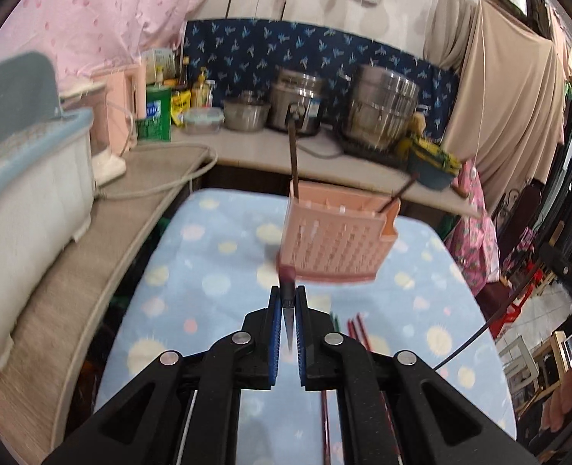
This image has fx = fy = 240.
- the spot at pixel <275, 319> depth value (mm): 92
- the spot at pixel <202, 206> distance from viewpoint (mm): 503
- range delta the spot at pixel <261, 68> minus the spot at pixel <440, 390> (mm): 904
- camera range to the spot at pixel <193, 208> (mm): 495
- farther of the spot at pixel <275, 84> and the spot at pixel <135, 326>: spot at pixel <275, 84>
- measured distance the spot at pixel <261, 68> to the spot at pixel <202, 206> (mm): 870
